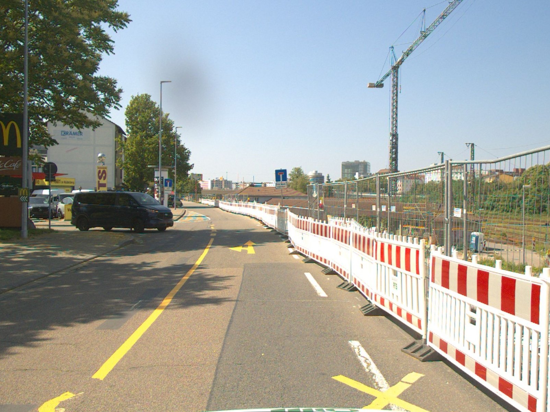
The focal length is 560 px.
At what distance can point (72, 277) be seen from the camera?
12.1 m

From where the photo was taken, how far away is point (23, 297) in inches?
377

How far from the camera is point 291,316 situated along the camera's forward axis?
24.9 feet

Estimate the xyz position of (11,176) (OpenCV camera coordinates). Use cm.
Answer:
(-1010, -108, 2147)

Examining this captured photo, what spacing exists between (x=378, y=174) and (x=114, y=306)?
16.0ft

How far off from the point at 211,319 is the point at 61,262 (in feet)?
28.3

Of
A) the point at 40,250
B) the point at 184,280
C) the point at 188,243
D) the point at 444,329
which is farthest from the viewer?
the point at 188,243

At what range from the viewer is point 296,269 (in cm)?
1305

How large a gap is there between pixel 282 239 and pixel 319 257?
8685 mm

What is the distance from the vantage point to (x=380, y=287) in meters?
7.71

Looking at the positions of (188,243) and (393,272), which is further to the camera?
(188,243)

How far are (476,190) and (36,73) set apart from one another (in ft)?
66.7

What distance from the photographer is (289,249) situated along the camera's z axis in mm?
17711

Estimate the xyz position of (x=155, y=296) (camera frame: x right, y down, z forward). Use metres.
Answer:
(-2.00, 1.44, 9.36)

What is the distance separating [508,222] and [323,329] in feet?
9.02

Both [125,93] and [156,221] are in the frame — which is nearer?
[125,93]

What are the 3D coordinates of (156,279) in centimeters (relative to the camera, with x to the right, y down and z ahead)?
(-241, 144, 1138)

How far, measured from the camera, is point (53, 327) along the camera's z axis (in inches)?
282

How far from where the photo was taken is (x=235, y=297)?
8.94 metres

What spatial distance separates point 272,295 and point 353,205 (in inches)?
158

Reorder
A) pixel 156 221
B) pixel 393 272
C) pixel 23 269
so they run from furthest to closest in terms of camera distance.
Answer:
pixel 156 221
pixel 23 269
pixel 393 272

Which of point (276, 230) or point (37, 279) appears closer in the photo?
point (37, 279)

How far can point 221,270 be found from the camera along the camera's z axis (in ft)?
41.9
